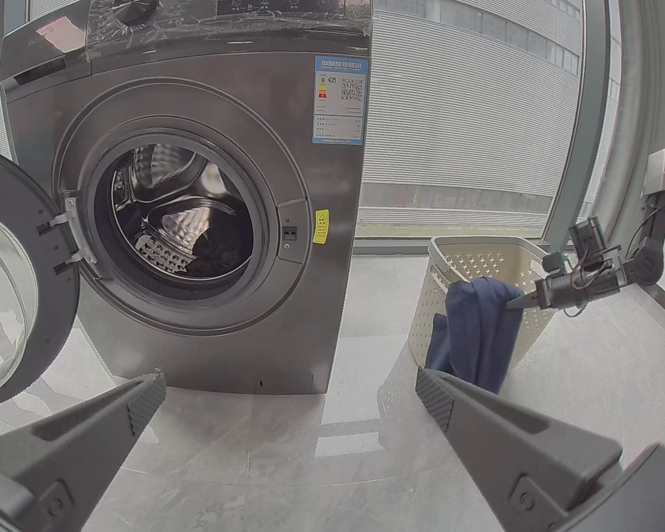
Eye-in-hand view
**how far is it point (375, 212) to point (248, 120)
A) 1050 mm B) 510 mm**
A

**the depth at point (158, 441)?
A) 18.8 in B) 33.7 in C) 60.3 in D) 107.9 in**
A

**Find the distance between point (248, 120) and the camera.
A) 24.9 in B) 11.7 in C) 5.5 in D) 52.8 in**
B

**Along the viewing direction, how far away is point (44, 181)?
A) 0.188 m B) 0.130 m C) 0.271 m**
C

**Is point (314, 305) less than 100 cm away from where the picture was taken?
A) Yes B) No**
A

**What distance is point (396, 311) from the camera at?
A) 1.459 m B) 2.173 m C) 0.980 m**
C

